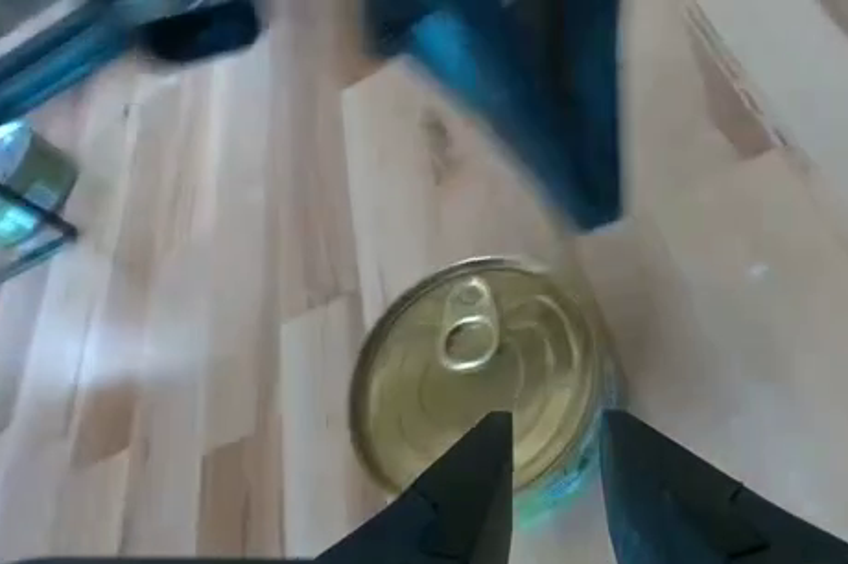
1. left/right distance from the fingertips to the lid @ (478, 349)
Estimate: 1.9 cm left.
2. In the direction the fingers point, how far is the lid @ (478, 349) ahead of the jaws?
6.7 cm along the approach axis.
